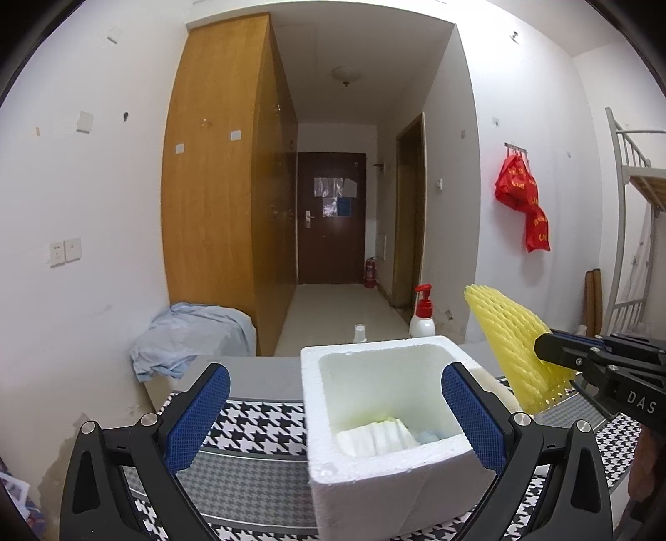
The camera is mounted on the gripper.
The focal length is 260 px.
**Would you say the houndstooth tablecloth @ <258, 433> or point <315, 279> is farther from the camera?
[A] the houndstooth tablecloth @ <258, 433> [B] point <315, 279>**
B

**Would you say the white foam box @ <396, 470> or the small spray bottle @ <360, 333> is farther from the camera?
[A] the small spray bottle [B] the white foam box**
A

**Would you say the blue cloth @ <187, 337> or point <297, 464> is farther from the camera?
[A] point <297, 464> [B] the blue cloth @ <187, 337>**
B

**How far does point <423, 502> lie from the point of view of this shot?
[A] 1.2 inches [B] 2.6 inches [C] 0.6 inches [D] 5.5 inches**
D

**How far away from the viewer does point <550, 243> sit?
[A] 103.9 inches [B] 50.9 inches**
B

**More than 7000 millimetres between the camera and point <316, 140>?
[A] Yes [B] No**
B

